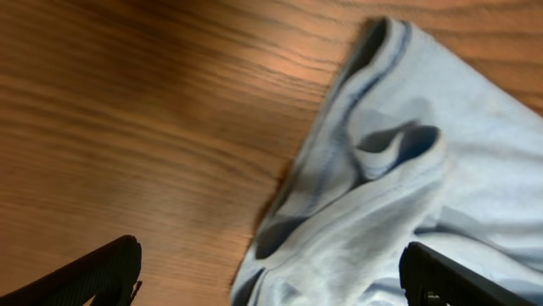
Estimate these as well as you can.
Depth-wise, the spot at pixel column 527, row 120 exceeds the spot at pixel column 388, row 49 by one inch.
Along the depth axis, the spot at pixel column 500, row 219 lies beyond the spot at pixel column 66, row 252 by one inch.
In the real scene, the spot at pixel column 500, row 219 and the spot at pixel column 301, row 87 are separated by six inches, point to point.
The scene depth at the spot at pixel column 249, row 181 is six inches.
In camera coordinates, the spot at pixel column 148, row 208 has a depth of six inches.
